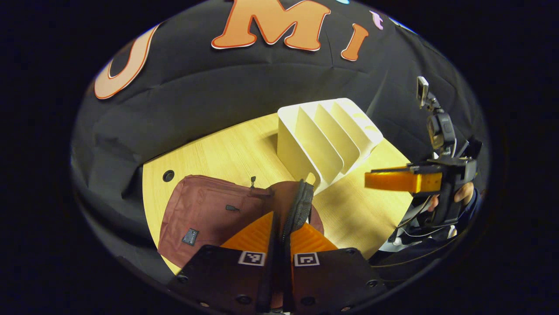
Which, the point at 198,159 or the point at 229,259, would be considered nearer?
the point at 229,259

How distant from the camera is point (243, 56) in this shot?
10.85 inches

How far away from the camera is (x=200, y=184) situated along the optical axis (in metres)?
0.326

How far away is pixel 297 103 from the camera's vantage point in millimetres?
617

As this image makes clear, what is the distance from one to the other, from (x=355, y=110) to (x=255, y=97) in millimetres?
395

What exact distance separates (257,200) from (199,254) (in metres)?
0.284

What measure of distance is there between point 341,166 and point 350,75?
0.612 meters

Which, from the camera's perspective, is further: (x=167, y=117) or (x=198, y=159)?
(x=198, y=159)

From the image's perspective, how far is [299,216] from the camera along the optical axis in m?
0.114

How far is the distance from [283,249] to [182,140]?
0.534 meters

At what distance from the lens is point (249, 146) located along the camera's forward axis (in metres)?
0.506

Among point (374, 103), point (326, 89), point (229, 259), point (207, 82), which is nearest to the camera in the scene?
point (229, 259)

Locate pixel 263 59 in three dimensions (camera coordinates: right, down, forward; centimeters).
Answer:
(-4.7, -34.0, 31.2)

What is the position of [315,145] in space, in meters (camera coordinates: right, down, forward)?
(0.108, -0.049, 0.396)

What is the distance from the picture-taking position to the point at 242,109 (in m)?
0.482

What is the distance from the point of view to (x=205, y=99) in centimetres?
34.7

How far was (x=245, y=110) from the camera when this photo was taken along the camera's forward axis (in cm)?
49.9

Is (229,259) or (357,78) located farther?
(357,78)

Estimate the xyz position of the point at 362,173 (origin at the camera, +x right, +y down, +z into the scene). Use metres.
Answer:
(0.329, 0.063, 0.479)

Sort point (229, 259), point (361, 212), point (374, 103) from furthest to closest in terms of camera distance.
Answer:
point (374, 103)
point (361, 212)
point (229, 259)

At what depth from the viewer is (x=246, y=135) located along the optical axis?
540 millimetres

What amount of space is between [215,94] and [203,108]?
64mm

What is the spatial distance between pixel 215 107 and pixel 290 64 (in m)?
0.306
